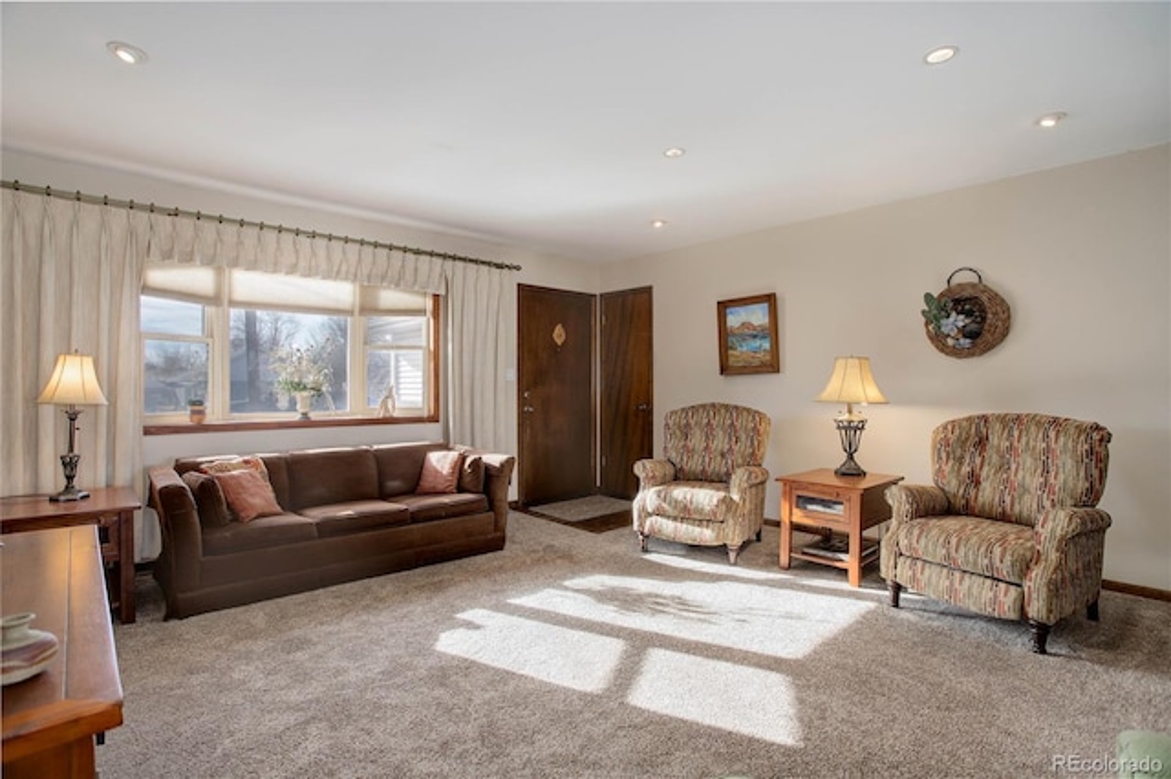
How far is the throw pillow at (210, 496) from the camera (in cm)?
327.0
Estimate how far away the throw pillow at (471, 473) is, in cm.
441.0
